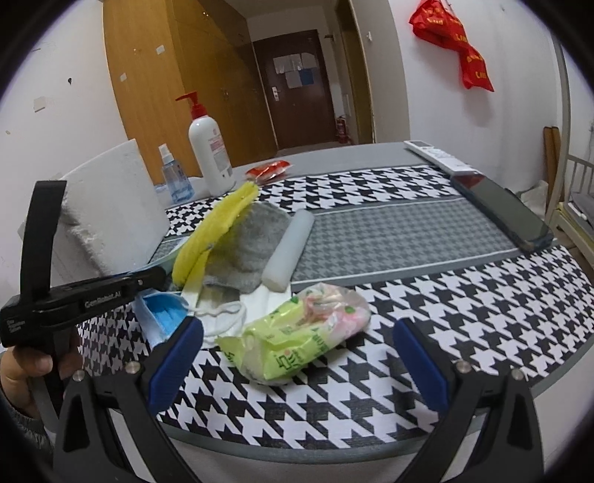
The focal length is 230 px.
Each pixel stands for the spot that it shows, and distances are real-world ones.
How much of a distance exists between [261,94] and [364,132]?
1.768m

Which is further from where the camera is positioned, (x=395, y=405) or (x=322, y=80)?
(x=322, y=80)

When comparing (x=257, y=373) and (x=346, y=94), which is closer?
(x=257, y=373)

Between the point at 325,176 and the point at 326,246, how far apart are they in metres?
0.183

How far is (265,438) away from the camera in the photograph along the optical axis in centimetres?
9.5

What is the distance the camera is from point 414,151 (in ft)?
1.233

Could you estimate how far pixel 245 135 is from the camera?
2.135 meters

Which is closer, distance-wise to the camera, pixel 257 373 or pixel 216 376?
pixel 257 373

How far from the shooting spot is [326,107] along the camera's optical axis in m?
3.132

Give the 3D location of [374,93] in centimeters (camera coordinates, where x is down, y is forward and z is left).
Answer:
(-128.9, 143.6, -62.6)

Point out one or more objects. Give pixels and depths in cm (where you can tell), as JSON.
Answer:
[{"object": "white foam roll", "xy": [290, 249], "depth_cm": 20.2}, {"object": "remote", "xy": [438, 154], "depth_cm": 31.4}, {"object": "small spray bottle", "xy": [173, 178], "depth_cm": 39.4}, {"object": "grey cloth", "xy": [256, 238], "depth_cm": 18.9}, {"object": "dark phone", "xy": [501, 212]}, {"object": "white mask", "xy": [223, 316], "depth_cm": 16.6}]

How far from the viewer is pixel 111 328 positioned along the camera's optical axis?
17.9cm

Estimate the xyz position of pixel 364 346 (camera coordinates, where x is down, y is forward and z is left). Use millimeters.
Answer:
(59, 131, -42)

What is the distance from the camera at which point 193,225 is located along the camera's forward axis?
1.042 ft

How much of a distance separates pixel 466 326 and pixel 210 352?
0.184 metres

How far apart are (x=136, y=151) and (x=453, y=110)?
4.846ft

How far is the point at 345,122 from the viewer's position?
313.1 centimetres

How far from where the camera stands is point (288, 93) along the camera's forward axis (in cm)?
300.3
